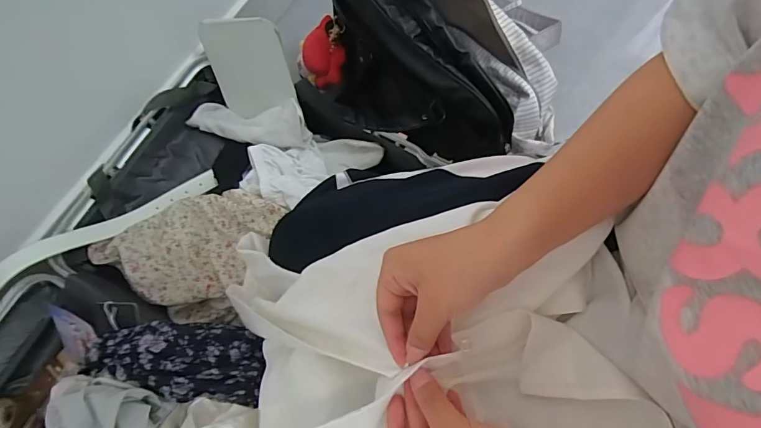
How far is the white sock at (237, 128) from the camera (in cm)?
66.8
